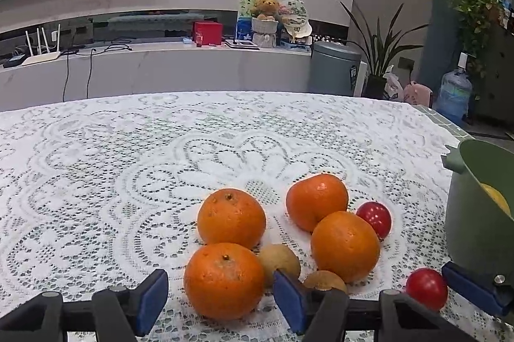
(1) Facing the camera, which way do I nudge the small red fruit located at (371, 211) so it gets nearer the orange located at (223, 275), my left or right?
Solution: Right.
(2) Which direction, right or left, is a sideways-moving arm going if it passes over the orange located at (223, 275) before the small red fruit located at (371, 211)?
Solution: Right.
